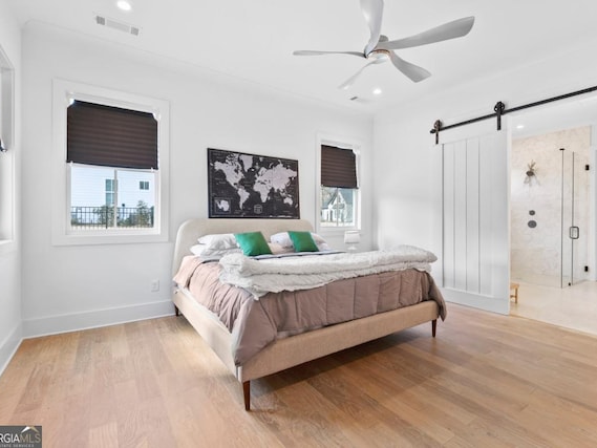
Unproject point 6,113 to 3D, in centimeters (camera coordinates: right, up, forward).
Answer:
(-243, 92, 263)

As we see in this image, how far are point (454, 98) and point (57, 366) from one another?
202 inches

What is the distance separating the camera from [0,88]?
8.56ft

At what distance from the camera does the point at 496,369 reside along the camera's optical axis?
2.23 m

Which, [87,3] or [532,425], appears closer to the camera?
[532,425]

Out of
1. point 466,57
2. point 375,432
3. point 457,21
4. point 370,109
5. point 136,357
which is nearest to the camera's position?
point 375,432

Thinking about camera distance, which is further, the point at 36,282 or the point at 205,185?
the point at 205,185

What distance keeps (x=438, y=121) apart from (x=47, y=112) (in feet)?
15.0

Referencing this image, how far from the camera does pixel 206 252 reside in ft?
10.5

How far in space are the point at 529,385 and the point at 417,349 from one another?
81 cm

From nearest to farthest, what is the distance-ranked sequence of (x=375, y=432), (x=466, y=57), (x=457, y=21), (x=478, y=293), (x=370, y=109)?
(x=375, y=432) < (x=457, y=21) < (x=466, y=57) < (x=478, y=293) < (x=370, y=109)

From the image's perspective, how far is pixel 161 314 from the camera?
3.55 m

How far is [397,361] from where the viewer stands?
2.39 metres

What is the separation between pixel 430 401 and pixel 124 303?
10.2 ft

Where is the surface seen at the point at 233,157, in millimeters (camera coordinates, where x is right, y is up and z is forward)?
(-839, 862, 3972)

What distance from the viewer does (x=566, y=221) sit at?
515 cm

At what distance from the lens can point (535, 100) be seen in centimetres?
328

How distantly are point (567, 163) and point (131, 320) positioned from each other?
7081mm

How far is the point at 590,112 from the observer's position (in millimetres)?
4547

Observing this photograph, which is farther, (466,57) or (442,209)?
(442,209)

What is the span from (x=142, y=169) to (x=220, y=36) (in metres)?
1.66

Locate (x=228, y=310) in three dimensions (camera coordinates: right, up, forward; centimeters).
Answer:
(-46, -57, 202)

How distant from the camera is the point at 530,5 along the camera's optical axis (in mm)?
2421
